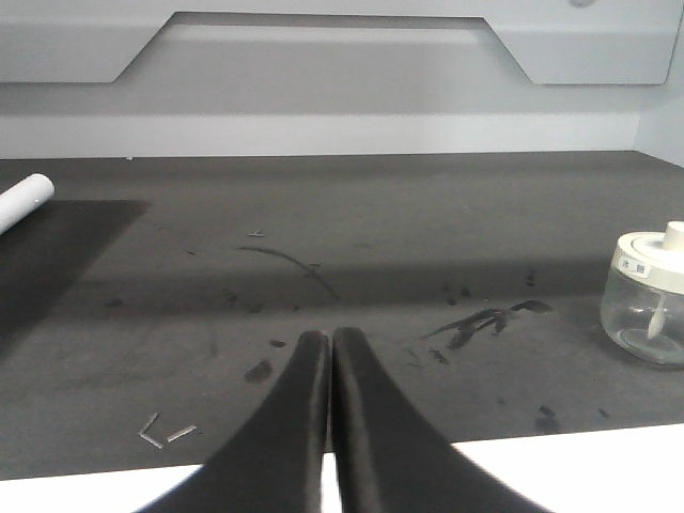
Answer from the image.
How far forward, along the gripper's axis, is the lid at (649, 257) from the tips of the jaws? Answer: about 9.8 in
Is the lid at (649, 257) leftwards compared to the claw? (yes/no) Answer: no
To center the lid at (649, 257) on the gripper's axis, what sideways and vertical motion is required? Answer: right: 9.3 in, down: 3.5 in
